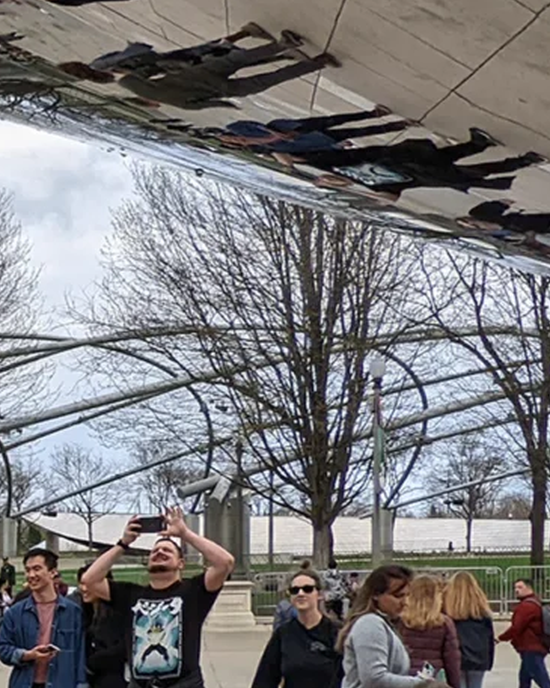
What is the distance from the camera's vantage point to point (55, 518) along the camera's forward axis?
64.2 metres

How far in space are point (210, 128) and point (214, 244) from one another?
26.2m

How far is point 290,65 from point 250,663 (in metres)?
19.3

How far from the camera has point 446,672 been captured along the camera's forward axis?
952 centimetres

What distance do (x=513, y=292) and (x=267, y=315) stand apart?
6345 millimetres

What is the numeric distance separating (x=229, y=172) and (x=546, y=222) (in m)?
1.29

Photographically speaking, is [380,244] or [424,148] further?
[380,244]

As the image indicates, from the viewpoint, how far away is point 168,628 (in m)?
6.89

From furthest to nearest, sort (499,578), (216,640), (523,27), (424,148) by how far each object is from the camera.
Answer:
(499,578)
(216,640)
(424,148)
(523,27)

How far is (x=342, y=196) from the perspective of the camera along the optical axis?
440 centimetres

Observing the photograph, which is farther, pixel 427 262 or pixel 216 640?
pixel 427 262

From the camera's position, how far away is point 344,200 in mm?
4531

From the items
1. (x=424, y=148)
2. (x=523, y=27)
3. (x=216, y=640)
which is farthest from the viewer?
(x=216, y=640)

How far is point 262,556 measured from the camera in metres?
57.3

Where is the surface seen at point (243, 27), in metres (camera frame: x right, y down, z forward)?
(-0.06, -0.59, 2.87)

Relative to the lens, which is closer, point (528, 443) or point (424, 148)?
point (424, 148)

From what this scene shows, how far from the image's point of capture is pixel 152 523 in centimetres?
707

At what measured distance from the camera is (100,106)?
3.95 meters

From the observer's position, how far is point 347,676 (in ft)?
20.8

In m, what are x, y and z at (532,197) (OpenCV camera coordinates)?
(0.58, -0.33, 3.46)

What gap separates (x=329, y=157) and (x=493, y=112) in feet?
2.88

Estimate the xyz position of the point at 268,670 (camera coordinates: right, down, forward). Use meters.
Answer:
(-0.03, 1.59, 7.49)

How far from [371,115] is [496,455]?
164 feet
